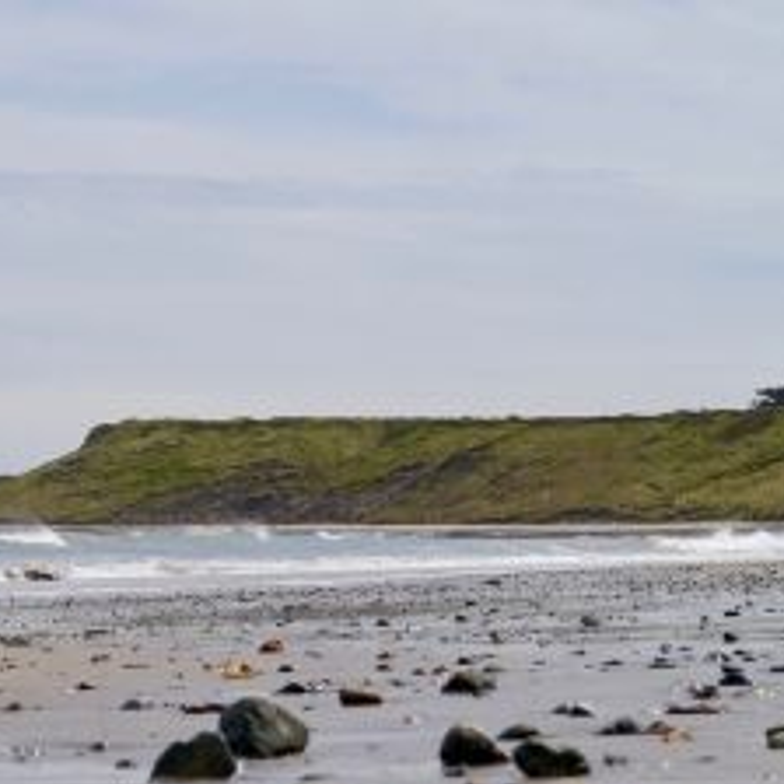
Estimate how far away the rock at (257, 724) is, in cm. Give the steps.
Opposite edges: (217, 729), (310, 729)
Real size ≈ 33.9 cm
Size in the image = 310 - 217 = 93 px
Focal length ≈ 2800 px
Depth = focal length * real size / size in the image = 2800 * 33.9 / 93 = 1020.6 cm
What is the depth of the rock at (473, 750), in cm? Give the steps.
Opposite edges: (438, 758), (505, 752)
Real size ≈ 23.4 cm
Size in the image = sqrt((505 - 438)^2 + (758 - 752)^2) = 67 px
Depth = focal length * real size / size in the image = 2800 * 23.4 / 67 = 977.9 cm
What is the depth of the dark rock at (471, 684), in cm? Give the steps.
Opposite edges: (443, 681), (496, 684)
Real size ≈ 26.0 cm
Size in the image = sqrt((496 - 443)^2 + (684 - 681)^2) = 53 px
Depth = focal length * real size / size in the image = 2800 * 26.0 / 53 = 1373.6 cm
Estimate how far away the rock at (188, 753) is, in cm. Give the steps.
Opposite edges: (151, 767), (237, 762)
Real size ≈ 29.2 cm
Size in the image = sqrt((237 - 151)^2 + (767 - 762)^2) = 86 px
Depth = focal length * real size / size in the image = 2800 * 29.2 / 86 = 950.7 cm
